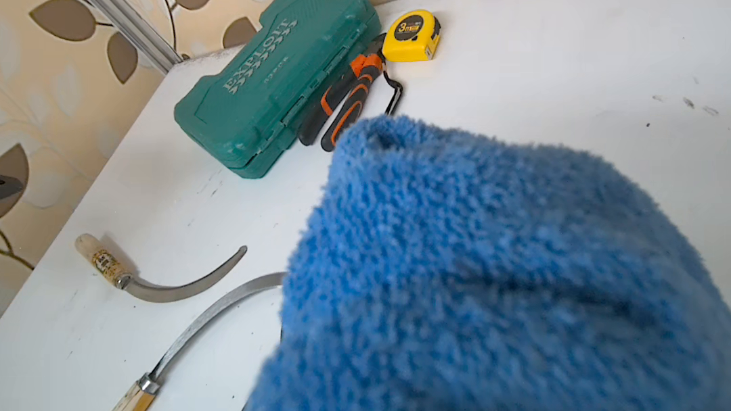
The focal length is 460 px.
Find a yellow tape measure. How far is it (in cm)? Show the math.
Pixel: (411, 40)
Edge pixels: (386, 36), (439, 36)
Apparent span = 439 - 386 = 53 px
Real span: about 5.8 cm
Depth = focal length * real span / apparent span = 460 * 5.8 / 53 = 50.3 cm
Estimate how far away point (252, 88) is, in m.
0.528
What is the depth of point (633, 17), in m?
0.382
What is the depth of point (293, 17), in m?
0.586
